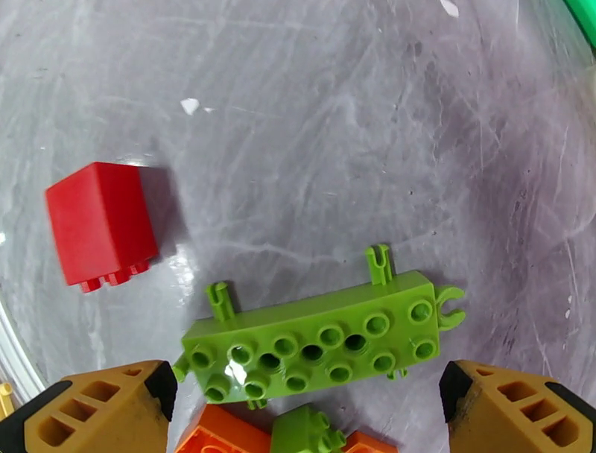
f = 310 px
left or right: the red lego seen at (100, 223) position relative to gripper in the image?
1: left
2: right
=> 1: left
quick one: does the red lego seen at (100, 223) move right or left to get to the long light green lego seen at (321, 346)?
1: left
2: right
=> 2: right
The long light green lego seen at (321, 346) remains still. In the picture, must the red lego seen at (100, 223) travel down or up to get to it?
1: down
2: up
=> 1: down
